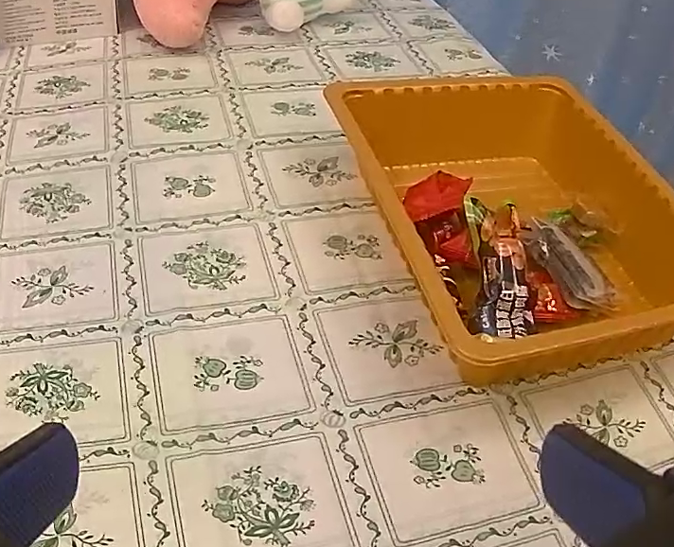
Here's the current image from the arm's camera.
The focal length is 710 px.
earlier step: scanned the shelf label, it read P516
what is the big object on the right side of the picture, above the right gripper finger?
an orange-yellow plastic bin
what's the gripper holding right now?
nothing, it's empty
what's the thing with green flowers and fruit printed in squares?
a tablecloth
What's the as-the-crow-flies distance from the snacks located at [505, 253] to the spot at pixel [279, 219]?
about 16.2 cm
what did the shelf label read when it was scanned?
P516
